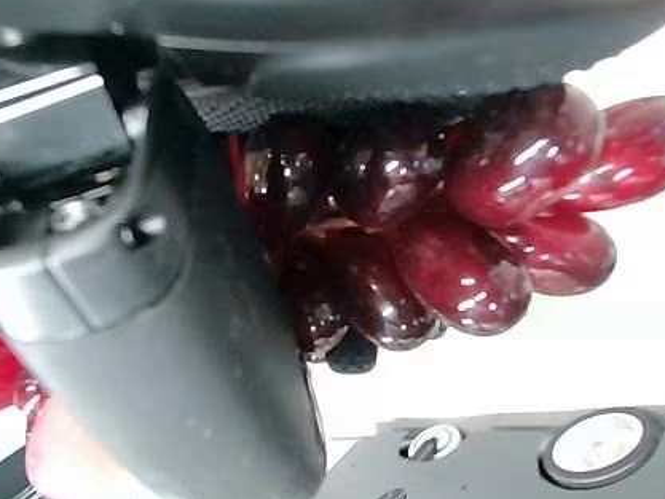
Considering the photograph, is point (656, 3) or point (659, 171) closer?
point (656, 3)

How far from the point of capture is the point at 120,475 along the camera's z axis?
94 millimetres

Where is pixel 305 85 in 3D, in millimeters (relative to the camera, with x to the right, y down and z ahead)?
(-4, -21, 61)

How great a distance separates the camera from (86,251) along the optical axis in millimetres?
50

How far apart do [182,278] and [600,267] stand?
9.3cm

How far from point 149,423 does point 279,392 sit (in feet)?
0.078

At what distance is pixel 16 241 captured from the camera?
5.0 centimetres

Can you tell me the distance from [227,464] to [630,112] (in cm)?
10.2

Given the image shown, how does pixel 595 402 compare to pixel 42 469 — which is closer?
pixel 42 469

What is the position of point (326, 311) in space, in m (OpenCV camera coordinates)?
(-0.002, 0.013, 0.101)

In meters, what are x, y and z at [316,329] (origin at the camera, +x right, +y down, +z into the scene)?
(-0.004, 0.017, 0.101)

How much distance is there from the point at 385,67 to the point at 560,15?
19 mm

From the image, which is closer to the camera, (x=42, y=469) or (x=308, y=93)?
(x=308, y=93)

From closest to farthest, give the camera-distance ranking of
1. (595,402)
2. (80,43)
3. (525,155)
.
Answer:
(80,43)
(525,155)
(595,402)

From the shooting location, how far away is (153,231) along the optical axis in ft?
0.176

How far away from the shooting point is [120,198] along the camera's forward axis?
52mm

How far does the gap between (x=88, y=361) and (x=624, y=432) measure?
0.947 metres

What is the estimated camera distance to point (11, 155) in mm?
54

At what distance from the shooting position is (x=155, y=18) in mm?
49

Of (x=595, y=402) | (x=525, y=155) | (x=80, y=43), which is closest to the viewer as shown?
(x=80, y=43)

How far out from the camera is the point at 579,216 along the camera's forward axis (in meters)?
0.108

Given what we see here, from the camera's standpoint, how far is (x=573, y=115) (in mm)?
85
